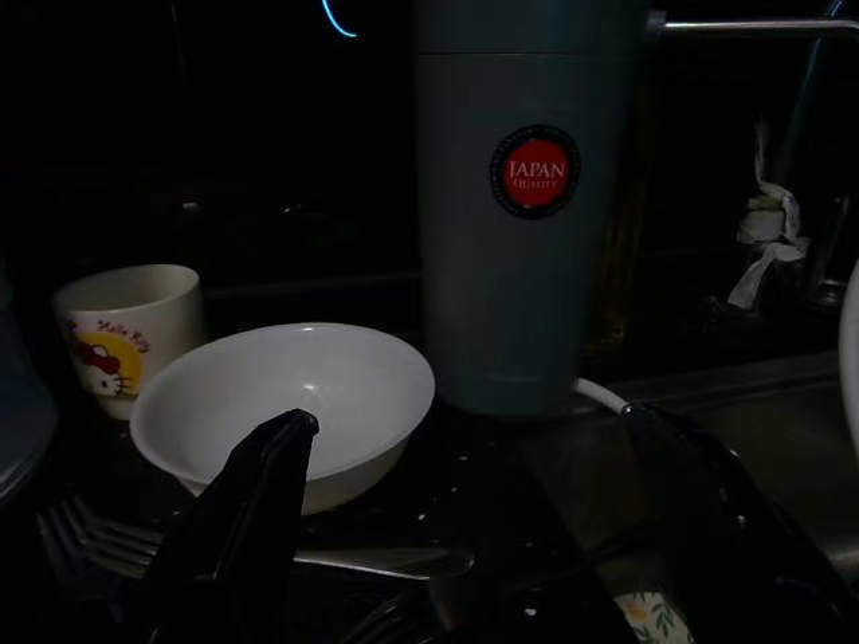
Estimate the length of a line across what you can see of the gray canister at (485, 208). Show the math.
True span ≈ 10.7 cm
Opposite edges: (420, 208), (607, 208)
Span in pixels = 607 - 420 = 187 px
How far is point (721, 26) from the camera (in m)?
0.28
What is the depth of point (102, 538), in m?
0.26
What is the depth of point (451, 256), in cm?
31.9
